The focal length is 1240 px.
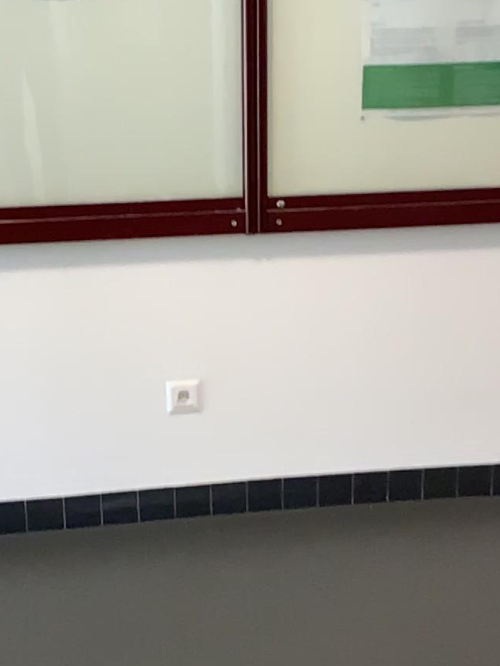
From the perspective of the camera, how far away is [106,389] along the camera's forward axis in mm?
3192

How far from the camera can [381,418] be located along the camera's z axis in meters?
3.33

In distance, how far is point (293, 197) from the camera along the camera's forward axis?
3073 mm

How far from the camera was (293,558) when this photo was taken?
316 centimetres

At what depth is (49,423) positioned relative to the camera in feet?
10.5

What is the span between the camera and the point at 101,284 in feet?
10.2

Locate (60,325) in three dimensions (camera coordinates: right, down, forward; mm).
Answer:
(-477, -20, 3116)

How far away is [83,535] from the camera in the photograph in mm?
3257

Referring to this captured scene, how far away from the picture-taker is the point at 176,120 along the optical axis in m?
2.98

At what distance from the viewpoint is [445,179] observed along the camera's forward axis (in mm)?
3123
